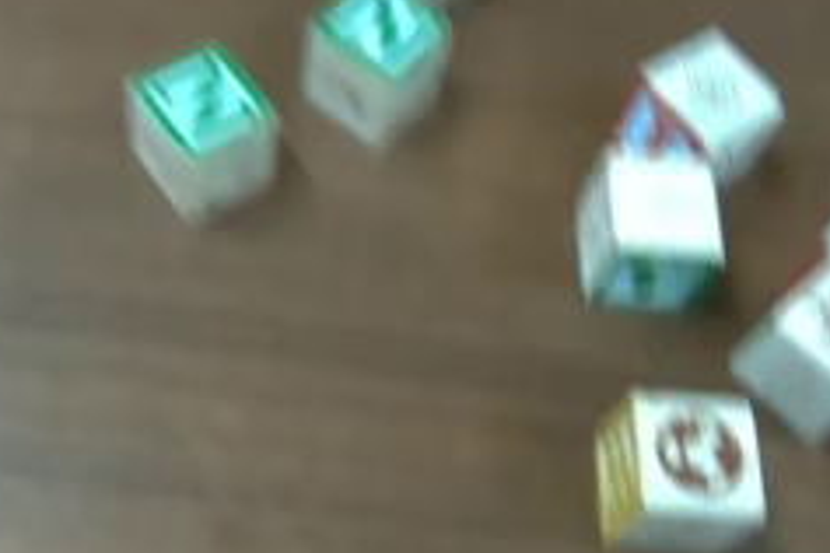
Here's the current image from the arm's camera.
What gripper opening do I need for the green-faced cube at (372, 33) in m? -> 0.04 m
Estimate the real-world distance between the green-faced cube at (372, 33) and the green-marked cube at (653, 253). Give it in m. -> 0.10 m
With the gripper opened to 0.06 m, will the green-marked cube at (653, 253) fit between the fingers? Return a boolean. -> true
